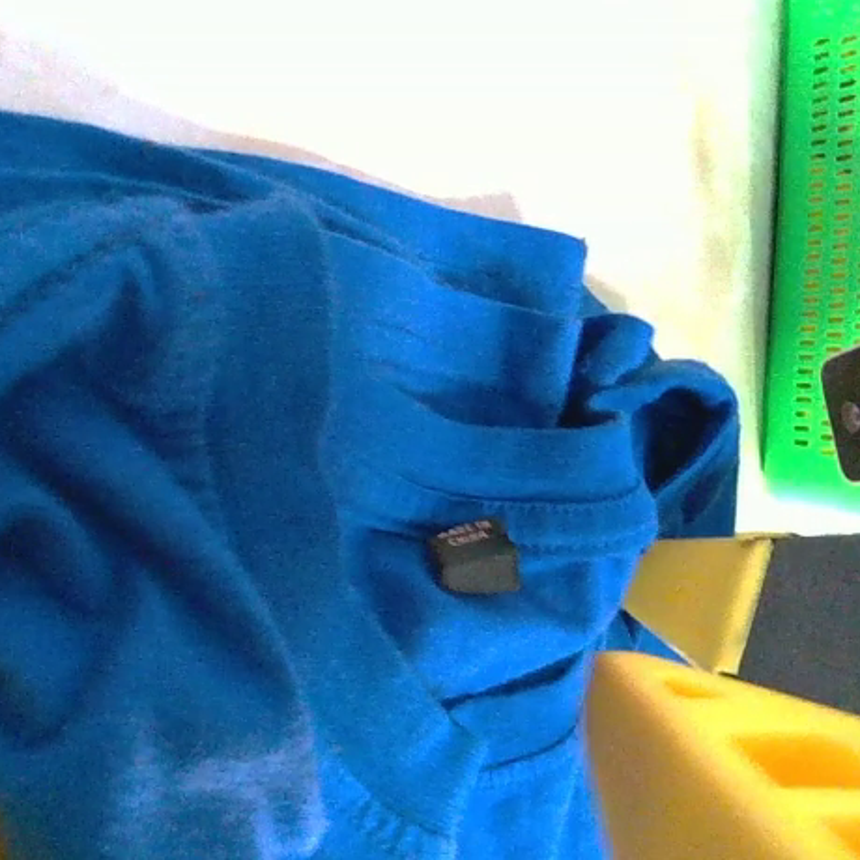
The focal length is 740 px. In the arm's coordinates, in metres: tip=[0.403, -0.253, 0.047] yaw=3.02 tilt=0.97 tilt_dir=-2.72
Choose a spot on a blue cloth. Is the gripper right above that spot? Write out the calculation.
Blue cloth: pixel (128, 415)
Spot straight below the gripper: (197, 637)
Offset right in the image ≈ -0.026 m
Offset up in the image ≈ 0.035 m
Image right, in the arm's axes = (cos(yaw), sin(yaw)) = (cos(3.02), sin(3.02)) = (-0.993, 0.121)
Image up, in the arm's axes = (-sin(yaw), cos(yaw)) = (-0.121, -0.993)
Move = offset right · image right + offset up · image up = -0.026 · (-0.993, 0.121) + 0.035 · (-0.121, -0.993) = (0.022, -0.038) m
New position = tip + move = (0.403, -0.253) + (0.022, -0.038) = (0.425, -0.291) m
Length of the move = √(0.022² + (-0.038)²) = 0.044 m
Lined up (within 0.02 m)? 0.044 ≥ 0.02, so no
